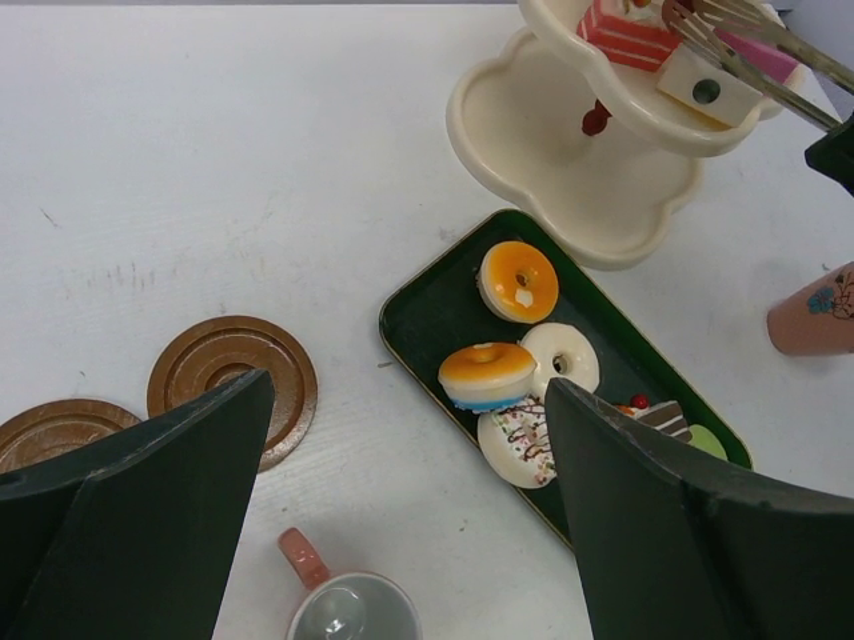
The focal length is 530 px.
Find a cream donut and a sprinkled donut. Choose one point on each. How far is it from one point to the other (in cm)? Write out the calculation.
Cream donut: at (485, 376), depth ≈ 35.3 cm
Sprinkled donut: at (517, 279), depth ≈ 42.3 cm
Gap across the image ≈ 7.9 cm
Depth gap = 42.3 - 35.3 = 7.0 cm
Total distance = √(gap across the image² + depth gap²) = √(7.9² + 7.0²) = 10.6 cm
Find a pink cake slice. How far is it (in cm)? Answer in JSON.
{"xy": [633, 43], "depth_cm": 36.6}
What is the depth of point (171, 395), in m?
0.339
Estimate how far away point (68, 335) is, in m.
0.340
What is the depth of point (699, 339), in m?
0.497
